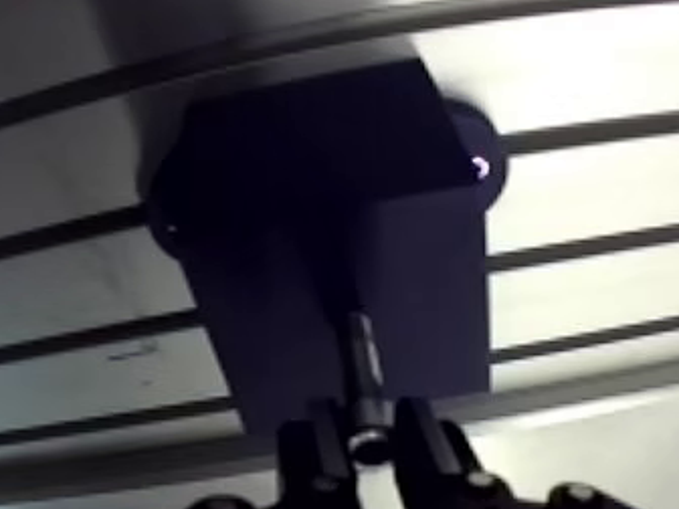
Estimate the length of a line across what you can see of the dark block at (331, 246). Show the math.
Physical span ≈ 7.5 cm
Endpoints: (189, 283), (489, 207)
Span in the image = √((489 - 189)² + (283 - 207)²) = 309 px
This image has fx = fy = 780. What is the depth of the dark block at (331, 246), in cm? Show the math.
Distance from the camera = focal length · physical span / span in the image = 780 · 7.5 / 309 = 18.9 cm
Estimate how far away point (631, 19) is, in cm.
20.2
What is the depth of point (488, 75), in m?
0.220
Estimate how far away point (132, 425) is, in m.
0.341
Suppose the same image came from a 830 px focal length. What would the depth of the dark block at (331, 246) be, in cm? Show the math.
Distance from the camera = focal length · physical span / span in the image = 830 · 7.5 / 309 = 20.1 cm
